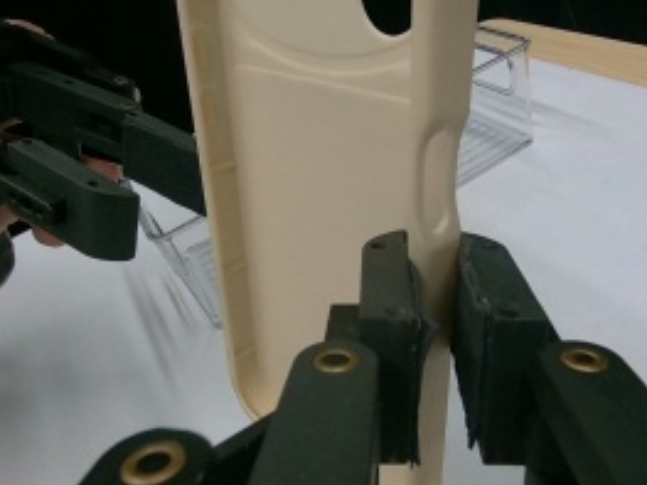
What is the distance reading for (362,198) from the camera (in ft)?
0.32

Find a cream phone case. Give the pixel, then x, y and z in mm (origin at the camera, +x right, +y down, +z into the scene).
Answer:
[321,161], at (0, -16, 104)

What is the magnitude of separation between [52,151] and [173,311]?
19.4 cm

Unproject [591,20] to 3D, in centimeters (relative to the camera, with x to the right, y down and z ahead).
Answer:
(74.7, -61.9, 141.2)

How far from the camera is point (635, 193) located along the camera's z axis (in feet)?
0.97

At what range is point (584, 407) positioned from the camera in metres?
0.06

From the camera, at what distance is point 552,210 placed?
307mm

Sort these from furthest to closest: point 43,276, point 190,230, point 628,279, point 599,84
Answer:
1. point 43,276
2. point 599,84
3. point 190,230
4. point 628,279

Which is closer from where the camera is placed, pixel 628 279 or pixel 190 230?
pixel 628 279

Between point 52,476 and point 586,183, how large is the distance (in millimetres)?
335

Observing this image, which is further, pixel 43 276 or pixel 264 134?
pixel 43 276

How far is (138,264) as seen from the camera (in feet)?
1.31

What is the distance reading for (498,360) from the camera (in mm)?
68

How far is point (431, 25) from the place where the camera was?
2.58 inches

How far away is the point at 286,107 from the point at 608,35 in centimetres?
163.7

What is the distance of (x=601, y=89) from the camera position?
1.280ft

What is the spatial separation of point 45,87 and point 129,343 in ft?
0.58

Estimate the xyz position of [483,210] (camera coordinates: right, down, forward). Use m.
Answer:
(0.101, -0.020, 0.327)
